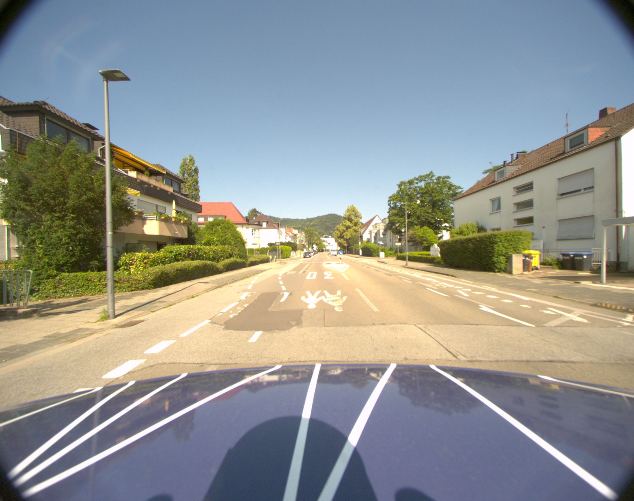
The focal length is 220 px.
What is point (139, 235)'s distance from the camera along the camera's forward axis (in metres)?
13.8

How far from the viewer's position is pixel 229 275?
50.4 feet

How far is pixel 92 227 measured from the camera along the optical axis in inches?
363

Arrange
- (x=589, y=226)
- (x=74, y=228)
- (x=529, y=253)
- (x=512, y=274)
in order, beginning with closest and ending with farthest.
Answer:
(x=74, y=228)
(x=512, y=274)
(x=529, y=253)
(x=589, y=226)

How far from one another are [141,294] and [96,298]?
5.36ft

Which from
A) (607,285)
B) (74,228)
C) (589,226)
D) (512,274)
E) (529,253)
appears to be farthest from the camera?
(589,226)

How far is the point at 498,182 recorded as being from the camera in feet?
68.2

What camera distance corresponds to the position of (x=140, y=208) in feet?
50.4

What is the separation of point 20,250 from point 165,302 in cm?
630

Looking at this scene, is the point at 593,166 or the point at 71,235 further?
the point at 593,166

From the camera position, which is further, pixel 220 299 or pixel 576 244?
pixel 576 244

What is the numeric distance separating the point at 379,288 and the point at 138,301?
850 centimetres

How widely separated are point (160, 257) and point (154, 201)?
25.8ft

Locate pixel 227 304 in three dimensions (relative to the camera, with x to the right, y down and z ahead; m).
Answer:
(-2.93, 1.64, 7.15)

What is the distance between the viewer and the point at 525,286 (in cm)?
832

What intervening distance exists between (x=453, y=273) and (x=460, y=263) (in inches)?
207

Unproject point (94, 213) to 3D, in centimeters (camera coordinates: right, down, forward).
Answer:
(-902, -158, 895)

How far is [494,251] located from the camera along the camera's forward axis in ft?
43.1

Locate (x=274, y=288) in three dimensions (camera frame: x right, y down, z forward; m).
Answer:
(-1.94, 1.57, 9.93)

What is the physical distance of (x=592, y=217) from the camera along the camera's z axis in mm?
13741

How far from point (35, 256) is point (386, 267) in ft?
58.5

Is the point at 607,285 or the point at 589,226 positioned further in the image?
the point at 589,226

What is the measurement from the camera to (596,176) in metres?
13.4
